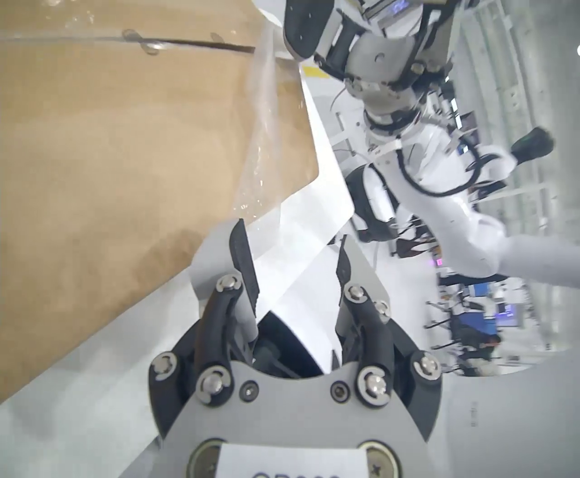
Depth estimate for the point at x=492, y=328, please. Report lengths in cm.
371.1 centimetres
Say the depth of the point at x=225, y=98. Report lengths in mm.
155 millimetres
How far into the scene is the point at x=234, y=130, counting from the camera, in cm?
16.1 centimetres
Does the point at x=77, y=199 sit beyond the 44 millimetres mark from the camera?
yes
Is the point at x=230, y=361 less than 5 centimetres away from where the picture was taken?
no
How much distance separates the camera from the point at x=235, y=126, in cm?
16.3 centimetres
